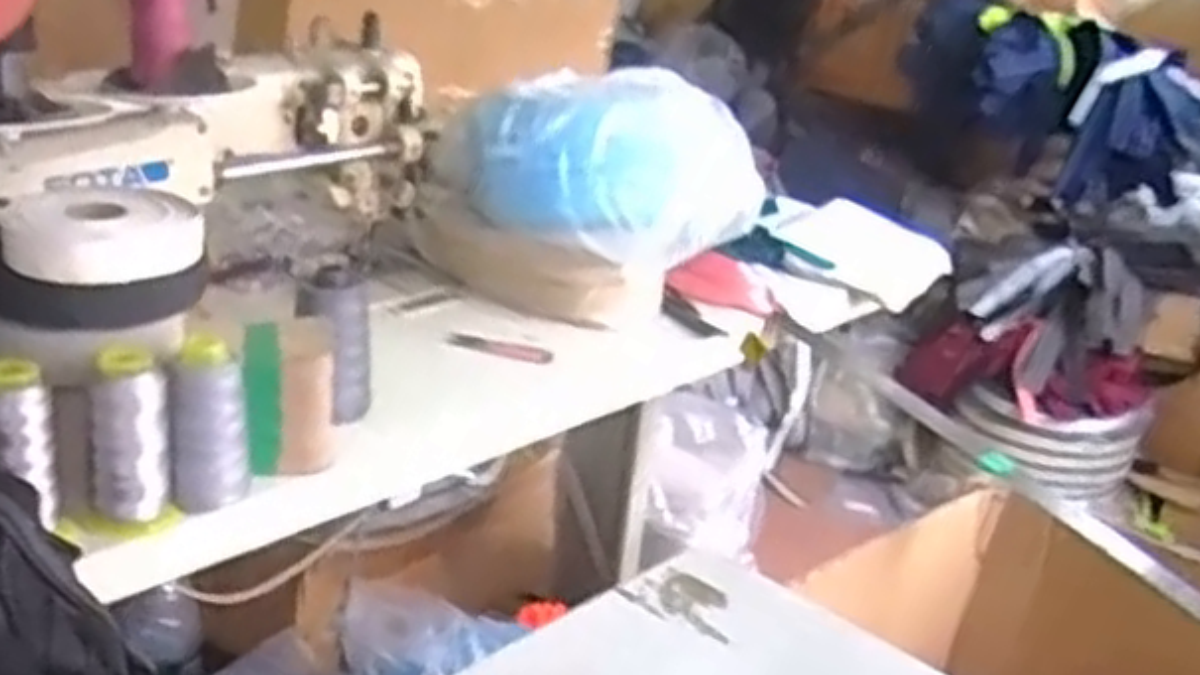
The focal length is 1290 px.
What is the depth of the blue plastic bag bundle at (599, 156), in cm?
118.4
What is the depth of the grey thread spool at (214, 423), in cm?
84.6
